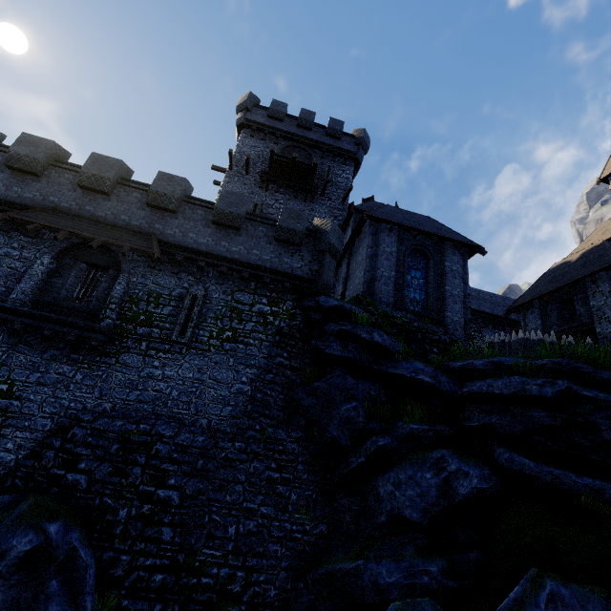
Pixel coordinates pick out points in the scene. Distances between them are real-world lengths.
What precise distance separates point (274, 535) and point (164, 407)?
5915 mm

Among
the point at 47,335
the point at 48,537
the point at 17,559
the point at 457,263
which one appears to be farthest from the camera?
the point at 457,263

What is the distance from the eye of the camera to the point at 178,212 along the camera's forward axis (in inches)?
565

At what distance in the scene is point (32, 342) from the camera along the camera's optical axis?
11547mm

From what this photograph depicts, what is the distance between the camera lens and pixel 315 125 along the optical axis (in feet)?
86.4

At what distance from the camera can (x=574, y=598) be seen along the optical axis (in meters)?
5.37

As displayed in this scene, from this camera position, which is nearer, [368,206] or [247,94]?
[368,206]

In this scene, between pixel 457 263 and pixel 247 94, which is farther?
pixel 247 94

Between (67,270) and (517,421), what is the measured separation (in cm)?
1797

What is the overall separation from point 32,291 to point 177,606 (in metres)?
12.2

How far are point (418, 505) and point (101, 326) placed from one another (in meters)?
12.4

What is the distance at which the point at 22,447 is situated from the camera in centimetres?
1034

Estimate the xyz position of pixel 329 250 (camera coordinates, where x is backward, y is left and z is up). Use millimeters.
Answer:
(-15148, -1207, 2722)

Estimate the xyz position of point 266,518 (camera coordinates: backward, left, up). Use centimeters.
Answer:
(-1040, 132, -726)

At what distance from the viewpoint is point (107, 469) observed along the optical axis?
10.2 metres

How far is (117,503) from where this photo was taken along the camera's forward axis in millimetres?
9781

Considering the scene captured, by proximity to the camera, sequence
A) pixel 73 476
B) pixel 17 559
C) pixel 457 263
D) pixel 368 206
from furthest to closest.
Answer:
pixel 368 206
pixel 457 263
pixel 73 476
pixel 17 559

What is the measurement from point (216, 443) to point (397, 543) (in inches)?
264

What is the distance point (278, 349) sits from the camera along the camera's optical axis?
13148 millimetres

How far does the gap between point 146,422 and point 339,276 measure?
1456 centimetres

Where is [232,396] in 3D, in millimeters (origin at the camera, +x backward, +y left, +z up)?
(-12234, 2925, -3651)

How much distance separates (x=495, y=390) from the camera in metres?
9.91

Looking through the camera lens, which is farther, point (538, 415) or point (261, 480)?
point (261, 480)
